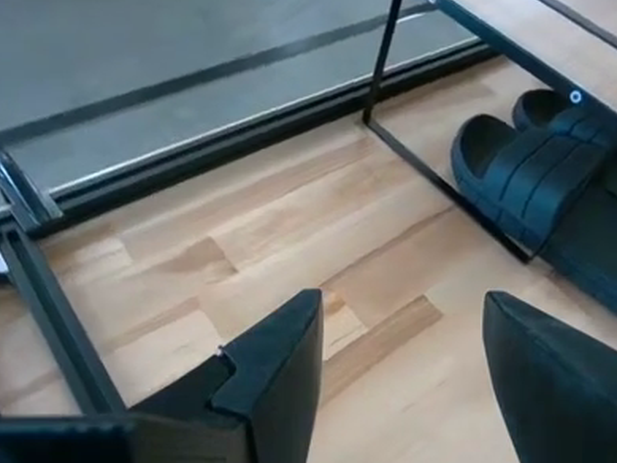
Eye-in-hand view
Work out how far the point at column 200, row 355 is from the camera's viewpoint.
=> Roughly 34.5 cm.
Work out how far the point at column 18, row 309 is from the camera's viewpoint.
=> Roughly 35.0 cm.
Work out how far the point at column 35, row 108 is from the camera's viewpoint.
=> Roughly 176.6 cm.
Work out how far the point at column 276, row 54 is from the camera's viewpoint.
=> Roughly 197.3 cm.
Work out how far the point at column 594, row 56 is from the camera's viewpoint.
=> Roughly 29.6 cm.
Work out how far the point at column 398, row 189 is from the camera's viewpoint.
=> Roughly 43.1 cm.
